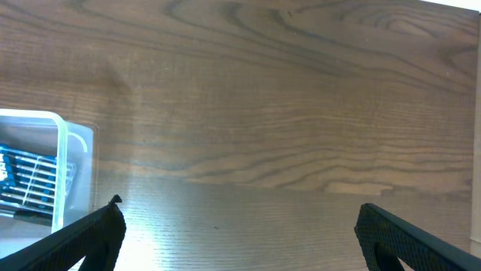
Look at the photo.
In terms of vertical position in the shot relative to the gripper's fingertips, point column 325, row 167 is further up.
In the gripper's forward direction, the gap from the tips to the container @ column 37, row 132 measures 9.4in.
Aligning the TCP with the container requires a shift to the left.
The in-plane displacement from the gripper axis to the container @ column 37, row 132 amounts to 11.2in to the left and 2.7in down.
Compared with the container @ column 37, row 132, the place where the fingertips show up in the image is lower.
